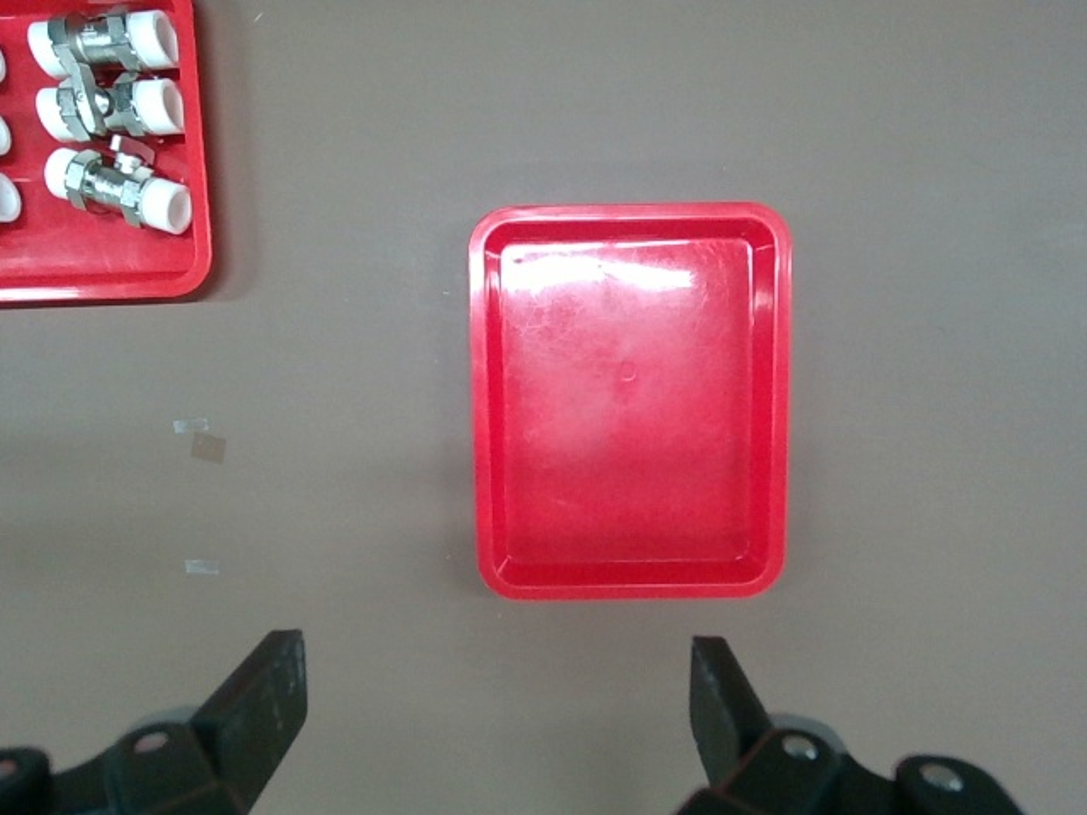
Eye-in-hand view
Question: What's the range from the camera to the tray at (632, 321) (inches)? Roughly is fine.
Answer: 22 in

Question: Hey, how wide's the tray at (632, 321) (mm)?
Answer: 262 mm

